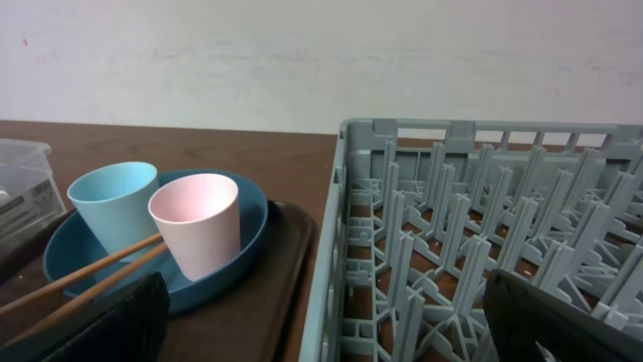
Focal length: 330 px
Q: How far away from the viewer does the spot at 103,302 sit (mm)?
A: Around 72 mm.
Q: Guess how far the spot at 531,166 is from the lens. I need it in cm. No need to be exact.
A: It's roughly 37 cm from the lens.
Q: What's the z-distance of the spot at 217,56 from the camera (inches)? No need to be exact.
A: Estimated at 23 in.
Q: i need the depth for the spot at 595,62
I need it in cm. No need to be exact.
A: Approximately 48 cm.
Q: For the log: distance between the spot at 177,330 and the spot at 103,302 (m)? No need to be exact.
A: Looks like 0.23 m.
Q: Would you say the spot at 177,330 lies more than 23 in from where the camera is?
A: No.
